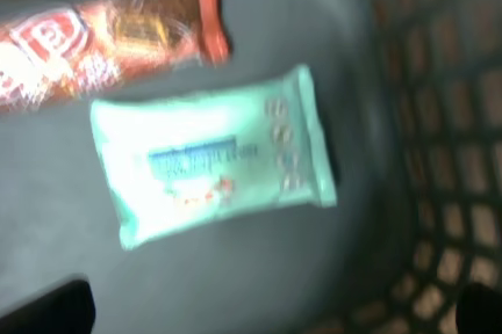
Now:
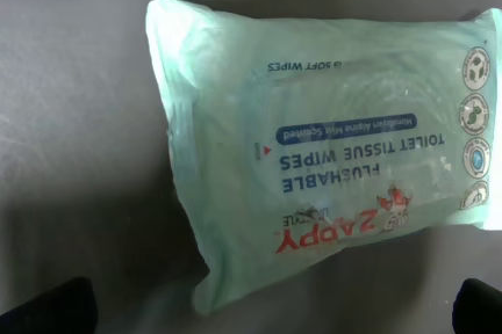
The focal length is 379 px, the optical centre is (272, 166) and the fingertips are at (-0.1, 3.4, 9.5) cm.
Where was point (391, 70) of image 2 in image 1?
[216, 113]
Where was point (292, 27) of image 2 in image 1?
[155, 102]
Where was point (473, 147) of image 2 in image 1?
[284, 152]
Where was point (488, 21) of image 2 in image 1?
[287, 75]
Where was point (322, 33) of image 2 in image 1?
[171, 102]
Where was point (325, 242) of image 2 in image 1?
[187, 208]
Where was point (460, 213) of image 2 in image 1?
[288, 195]
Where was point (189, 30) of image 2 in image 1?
[105, 114]
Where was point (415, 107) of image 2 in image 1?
[235, 131]
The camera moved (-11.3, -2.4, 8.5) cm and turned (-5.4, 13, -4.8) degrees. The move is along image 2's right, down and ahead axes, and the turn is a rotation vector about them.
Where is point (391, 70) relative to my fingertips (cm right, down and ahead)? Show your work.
Match in image 1: (216, 113)
Lens distortion: small
With the camera's turn undone = (216, 113) rotated by (5.4, -13, 4.8) degrees = (128, 63)
Shift in x = 128 - 391 = -263 px
Pixels from centre = 128 - 272 = -144 px
Depth = (focal length · move right - pixels from centre · move ahead) / shift = (379 · (-11.3) - (-144) · 8.5) / (-263) = (-4282.7 - (-1224)) / (-263) = -3058.7 / (-263) = 11.6 cm
Right of the camera = (x - centre x) · depth / focal length = (391 - 272) · 11.6 / 379 = 3.6 cm
Down from the camera = (y - centre y) · depth / focal length = (70 - 166) · 11.6 / 379 = -2.9 cm
From the fingertips = (right, down, depth) - fingertips = (3.6, -2.9, 11.6) - (-0.1, 3.4, 9.5) = (3.7, -6.3, 2.1) cm
Would the fingertips close on that exact spot? no
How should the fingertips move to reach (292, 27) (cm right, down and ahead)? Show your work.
Match in image 1: (155, 102)
Lens distortion: small
With the camera's turn undone = (155, 102) rotated by (5.4, -13, 4.8) degrees = (56, 41)
Shift in x = 56 - 292 = -236 px
Pixels from centre = 56 - 272 = -216 px
Depth = (focal length · move right - pixels from centre · move ahead) / shift = (379 · (-11.3) - (-216) · 8.5) / (-236) = (-4282.7 - (-1836)) / (-236) = -2446.7 / (-236) = 10.4 cm
Right of the camera = (x - centre x) · depth / focal length = (292 - 272) · 10.4 / 379 = 0.5 cm
Down from the camera = (y - centre y) · depth / focal length = (27 - 166) · 10.4 / 379 = -3.8 cm
From the fingertips = (right, down, depth) - fingertips = (0.5, -3.8, 10.4) - (-0.1, 3.4, 9.5) = (0.6, -7.2, 0.9) cm
Would the fingertips close on that exact spot? no
